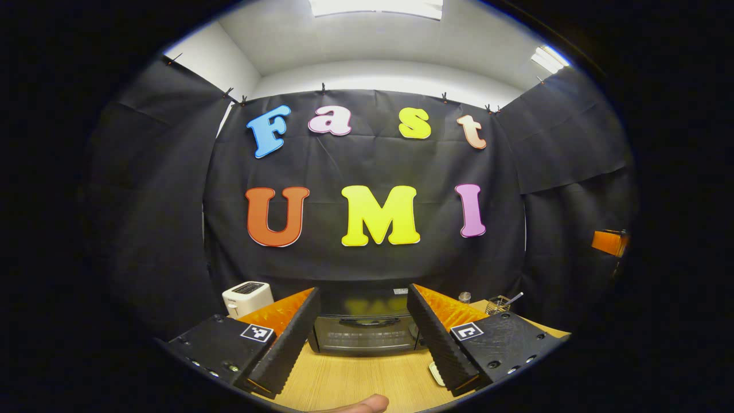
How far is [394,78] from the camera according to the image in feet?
3.296

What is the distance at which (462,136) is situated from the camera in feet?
2.868

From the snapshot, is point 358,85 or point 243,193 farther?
point 358,85

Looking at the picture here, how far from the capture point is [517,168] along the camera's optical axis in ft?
2.586

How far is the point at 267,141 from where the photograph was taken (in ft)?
2.546

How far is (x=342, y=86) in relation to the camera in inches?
36.98

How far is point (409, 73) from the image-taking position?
1.059m

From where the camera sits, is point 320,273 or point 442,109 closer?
point 320,273

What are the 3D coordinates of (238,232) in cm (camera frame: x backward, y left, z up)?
(-67.3, 56.1, -11.3)

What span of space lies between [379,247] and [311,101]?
0.947m

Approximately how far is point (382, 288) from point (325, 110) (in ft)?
3.377

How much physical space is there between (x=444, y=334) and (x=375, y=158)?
84.1 cm

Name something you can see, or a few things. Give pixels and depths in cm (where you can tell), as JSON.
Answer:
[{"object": "white toaster", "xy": [248, 297], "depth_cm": 43.4}, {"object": "wooden table", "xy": [355, 378]}, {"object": "dark electric oven", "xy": [364, 330]}]

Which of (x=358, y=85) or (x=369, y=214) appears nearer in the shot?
(x=369, y=214)

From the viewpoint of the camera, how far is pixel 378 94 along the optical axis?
2.904 feet

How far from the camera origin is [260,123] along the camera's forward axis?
77.5 centimetres

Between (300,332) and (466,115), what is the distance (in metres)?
1.319

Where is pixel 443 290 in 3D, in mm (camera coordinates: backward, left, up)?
(-712, -364, -423)
